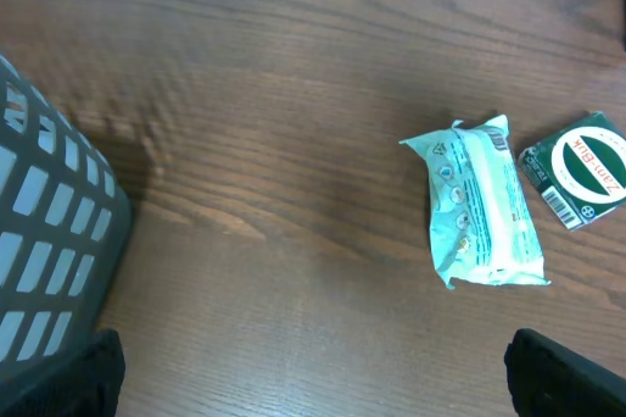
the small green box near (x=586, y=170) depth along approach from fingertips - 18.1 centimeters.
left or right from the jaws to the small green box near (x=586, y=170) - Right.
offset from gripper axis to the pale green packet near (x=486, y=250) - Right 10.9 centimeters, then down 5.8 centimeters.
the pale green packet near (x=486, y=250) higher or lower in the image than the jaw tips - Higher.
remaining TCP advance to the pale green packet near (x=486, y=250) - 14.1 centimeters.
